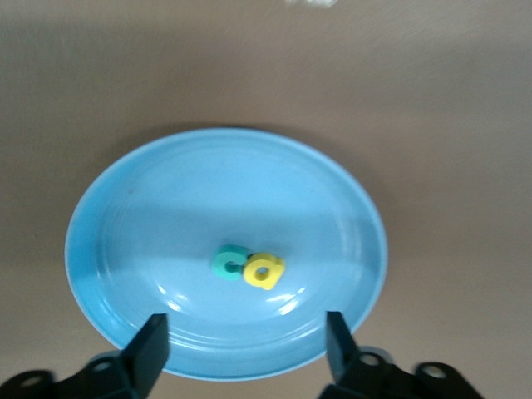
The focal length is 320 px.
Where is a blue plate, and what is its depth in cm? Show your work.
Location: (125, 208)
Edge pixels: (65, 254), (386, 254)
Apparent span = 386 - 65 = 321 px
True span: about 19.2 cm
Depth = focal length * true span / apparent span = 320 * 19.2 / 321 = 19.1 cm
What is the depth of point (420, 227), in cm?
22.4
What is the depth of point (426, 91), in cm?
18.1
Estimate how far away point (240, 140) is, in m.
0.172
